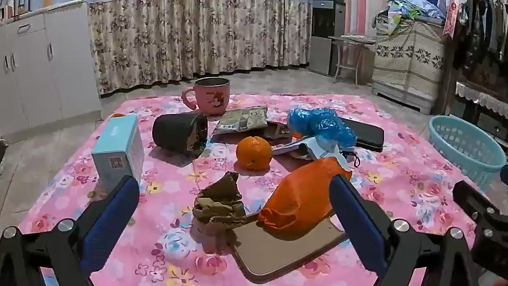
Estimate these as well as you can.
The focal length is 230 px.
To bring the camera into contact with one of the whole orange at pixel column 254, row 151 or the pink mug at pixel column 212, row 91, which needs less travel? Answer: the whole orange
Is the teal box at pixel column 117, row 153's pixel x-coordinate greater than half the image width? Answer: no
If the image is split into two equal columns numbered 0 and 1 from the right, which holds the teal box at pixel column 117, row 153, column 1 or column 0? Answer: column 1
